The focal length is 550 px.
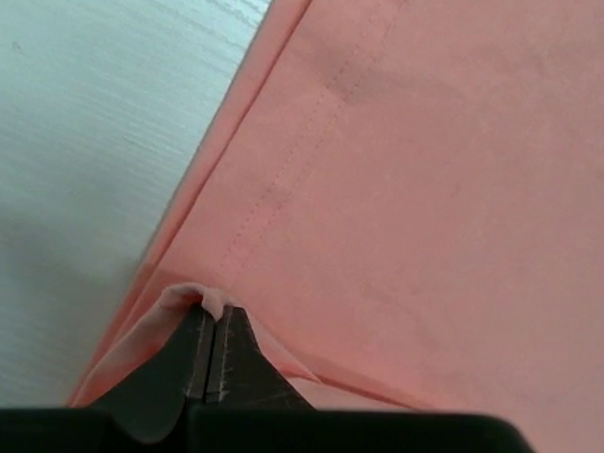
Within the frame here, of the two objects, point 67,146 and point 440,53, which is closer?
point 67,146

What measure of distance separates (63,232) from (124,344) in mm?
39

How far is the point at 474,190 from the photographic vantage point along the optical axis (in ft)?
0.607

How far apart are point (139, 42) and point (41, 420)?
0.441ft

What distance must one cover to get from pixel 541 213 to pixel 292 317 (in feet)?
0.297

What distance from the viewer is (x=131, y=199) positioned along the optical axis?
6.19 inches

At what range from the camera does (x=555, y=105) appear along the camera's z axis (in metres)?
0.185

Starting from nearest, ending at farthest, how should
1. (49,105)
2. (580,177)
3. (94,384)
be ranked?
1. (49,105)
2. (94,384)
3. (580,177)

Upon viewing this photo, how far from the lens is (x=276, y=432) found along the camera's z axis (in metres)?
0.033

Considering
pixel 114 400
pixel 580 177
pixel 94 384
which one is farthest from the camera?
pixel 580 177

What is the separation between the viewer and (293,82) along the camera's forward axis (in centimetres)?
16.1

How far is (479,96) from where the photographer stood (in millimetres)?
177

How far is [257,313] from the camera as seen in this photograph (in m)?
0.177

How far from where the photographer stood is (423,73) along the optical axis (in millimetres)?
171

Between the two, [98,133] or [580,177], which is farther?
[580,177]

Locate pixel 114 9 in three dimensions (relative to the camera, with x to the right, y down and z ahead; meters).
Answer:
(-0.050, -0.058, 0.144)

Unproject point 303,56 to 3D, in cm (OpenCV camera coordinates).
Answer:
(0.0, -4.8, 16.0)

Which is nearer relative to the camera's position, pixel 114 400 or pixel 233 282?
pixel 114 400

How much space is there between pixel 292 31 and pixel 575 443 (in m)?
0.191

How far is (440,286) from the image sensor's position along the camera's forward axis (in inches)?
7.53

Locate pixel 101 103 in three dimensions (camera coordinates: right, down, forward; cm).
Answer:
(-5.5, -3.4, 14.9)

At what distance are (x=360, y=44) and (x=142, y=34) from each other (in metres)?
0.062

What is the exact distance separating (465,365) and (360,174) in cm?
8.2
